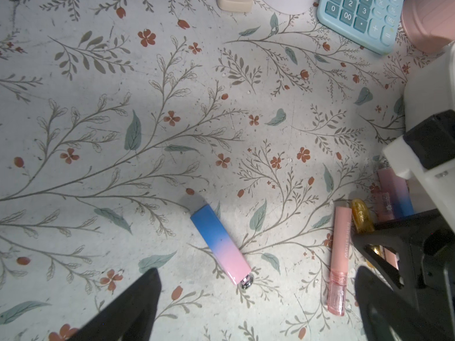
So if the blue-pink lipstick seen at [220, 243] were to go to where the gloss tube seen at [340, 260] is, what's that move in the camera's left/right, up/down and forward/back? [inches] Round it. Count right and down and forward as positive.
[5, 1, 2]
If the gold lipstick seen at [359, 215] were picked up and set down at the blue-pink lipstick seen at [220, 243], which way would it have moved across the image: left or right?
left
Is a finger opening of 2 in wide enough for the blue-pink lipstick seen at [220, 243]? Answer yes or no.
Yes
